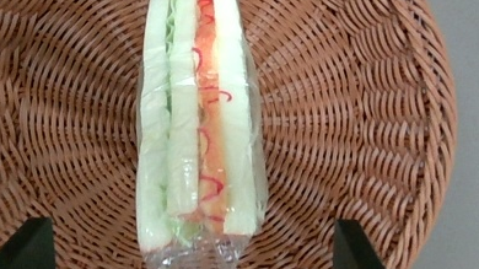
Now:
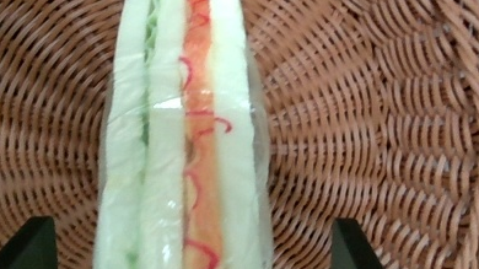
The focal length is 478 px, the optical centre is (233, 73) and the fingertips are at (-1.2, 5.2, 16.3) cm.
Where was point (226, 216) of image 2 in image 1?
[227, 157]
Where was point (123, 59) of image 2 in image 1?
[150, 51]
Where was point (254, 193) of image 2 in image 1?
[248, 142]
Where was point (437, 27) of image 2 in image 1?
[393, 19]
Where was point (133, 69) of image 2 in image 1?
[157, 58]
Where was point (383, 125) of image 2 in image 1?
[360, 100]
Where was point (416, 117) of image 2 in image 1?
[384, 92]
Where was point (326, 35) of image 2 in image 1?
[309, 28]
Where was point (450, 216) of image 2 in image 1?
[410, 170]
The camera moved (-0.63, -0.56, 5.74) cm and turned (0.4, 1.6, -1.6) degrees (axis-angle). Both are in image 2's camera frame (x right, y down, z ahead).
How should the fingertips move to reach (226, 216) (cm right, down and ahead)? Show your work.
Match in image 1: (227, 157)
Lens distortion: small
With the camera's turn undone = (227, 157) rotated by (-0.4, -1.6, 1.6) degrees = (211, 160)
Parallax in y = 160 − 216 = -56 px
Pixels from centre = 160 − 73 = 87 px
Depth = (focal length × move down − pixels from centre × move ahead) ÷ parallax = (478 × (-0.56) − 87 × 5.74) ÷ (-56) = (-267.68 − 499.38) ÷ (-56) = -767.06 ÷ (-56) = 13.7 cm
Right of the camera = (x − centre x) × depth ÷ focal length = (226 − 233) × 13.7 ÷ 478 = -0.2 cm
Down from the camera = (y − centre y) × depth ÷ focal length = (216 − 73) × 13.7 ÷ 478 = 4.1 cm
Offset = (right, down, depth) − fingertips = (-0.2, 4.1, 13.7) − (-1.2, 5.2, 16.3) = (1.0, -1.1, -2.6) cm
Between the fingers? maybe
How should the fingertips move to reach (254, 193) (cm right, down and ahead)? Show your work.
Match in image 1: (248, 142)
Lens distortion: small
With the camera's turn undone = (248, 142) rotated by (-0.4, -1.6, 1.6) degrees = (233, 146)
Parallax in y = 146 − 193 = -47 px
Pixels from centre = 146 − 73 = 73 px
Depth = (focal length × move down − pixels from centre × move ahead) ÷ parallax = (478 × (-0.56) − 73 × 5.74) ÷ (-47) = (-267.68 − 419.02) ÷ (-47) = -686.7 ÷ (-47) = 14.6 cm
Right of the camera = (x − centre x) × depth ÷ focal length = (254 − 233) × 14.6 ÷ 478 = 0.6 cm
Down from the camera = (y − centre y) × depth ÷ focal length = (193 − 73) × 14.6 ÷ 478 = 3.7 cm
Offset = (right, down, depth) − fingertips = (0.6, 3.7, 14.6) − (-1.2, 5.2, 16.3) = (1.8, -1.5, -1.7) cm
Between the fingers? no
